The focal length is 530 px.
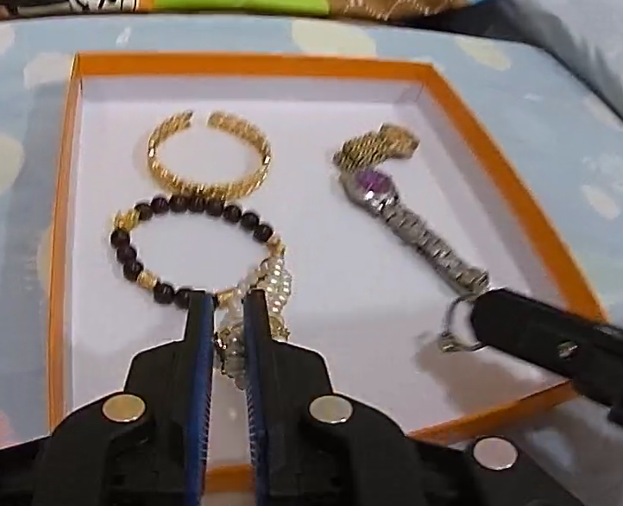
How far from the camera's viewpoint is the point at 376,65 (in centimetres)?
29.1

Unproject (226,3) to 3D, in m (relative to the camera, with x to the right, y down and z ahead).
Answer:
(-0.065, -0.200, 0.390)

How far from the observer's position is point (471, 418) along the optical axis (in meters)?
0.166

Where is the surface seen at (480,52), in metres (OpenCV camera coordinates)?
(0.143, -0.157, 0.398)

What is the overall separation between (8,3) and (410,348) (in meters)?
0.361

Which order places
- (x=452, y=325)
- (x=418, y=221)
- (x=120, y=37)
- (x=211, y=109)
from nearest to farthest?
(x=452, y=325)
(x=418, y=221)
(x=211, y=109)
(x=120, y=37)

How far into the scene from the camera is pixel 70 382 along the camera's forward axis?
6.36 inches

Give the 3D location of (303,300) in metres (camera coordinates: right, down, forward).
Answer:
(-0.003, 0.019, 0.210)

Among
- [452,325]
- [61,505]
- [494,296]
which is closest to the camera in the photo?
[61,505]

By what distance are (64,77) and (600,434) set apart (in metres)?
0.325

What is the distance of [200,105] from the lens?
0.878 feet

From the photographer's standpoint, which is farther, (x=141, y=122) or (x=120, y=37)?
(x=120, y=37)

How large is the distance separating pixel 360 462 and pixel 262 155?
19.7cm

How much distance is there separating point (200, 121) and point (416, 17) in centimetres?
29.3

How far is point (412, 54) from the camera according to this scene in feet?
1.194

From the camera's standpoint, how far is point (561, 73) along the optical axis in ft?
1.353

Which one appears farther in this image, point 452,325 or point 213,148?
point 213,148

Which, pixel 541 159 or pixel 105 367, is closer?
pixel 105 367

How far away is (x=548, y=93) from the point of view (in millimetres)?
379

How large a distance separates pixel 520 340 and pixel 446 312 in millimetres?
62

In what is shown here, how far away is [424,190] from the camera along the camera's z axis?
269 millimetres

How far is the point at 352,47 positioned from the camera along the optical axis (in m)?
0.348

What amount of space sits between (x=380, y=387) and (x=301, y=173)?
0.112 meters
